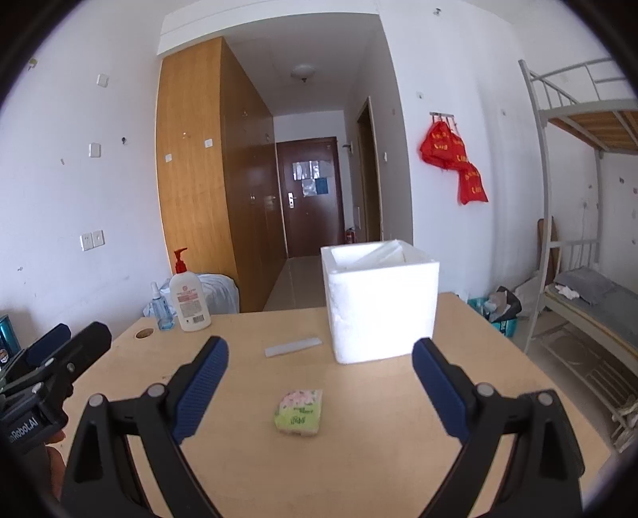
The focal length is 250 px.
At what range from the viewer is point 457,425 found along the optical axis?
0.199 ft

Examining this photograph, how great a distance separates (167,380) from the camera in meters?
0.348

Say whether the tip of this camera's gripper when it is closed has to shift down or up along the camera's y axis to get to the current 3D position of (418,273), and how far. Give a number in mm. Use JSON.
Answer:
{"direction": "up", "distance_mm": 33}

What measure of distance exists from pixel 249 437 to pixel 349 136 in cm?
393.4

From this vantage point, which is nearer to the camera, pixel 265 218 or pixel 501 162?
pixel 501 162

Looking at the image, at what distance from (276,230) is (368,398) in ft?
10.819

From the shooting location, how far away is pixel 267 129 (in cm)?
312.8

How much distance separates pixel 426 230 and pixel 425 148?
1.820ft

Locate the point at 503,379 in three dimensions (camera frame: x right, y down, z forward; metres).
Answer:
(0.281, 0.167, 0.269)

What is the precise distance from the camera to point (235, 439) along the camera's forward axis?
9.55 inches

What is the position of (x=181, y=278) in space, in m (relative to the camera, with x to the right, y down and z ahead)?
(-0.313, 0.017, 0.491)

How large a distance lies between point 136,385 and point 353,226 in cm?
395.4

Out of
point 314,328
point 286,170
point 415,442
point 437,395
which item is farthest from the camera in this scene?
point 286,170

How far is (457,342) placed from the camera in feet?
1.273

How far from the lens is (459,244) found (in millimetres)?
1568

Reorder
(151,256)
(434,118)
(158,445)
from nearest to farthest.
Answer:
(158,445), (434,118), (151,256)

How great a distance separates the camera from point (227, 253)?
1688 mm

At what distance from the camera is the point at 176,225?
5.302 feet

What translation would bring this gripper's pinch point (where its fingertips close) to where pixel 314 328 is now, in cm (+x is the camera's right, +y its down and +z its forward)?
(-1.3, 8.5, 38.2)

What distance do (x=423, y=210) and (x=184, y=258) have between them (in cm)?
178.3

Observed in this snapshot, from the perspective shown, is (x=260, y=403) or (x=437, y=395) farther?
(x=260, y=403)

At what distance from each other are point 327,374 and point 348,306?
11.9 cm

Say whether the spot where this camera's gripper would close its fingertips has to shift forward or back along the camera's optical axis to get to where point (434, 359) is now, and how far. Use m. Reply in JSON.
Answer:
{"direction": "back", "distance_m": 0.042}

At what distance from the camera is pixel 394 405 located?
11.13 inches

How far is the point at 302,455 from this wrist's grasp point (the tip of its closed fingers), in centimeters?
19.9

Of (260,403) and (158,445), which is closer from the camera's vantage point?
(158,445)

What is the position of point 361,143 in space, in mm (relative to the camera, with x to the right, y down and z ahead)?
(499, -1547, 2657)
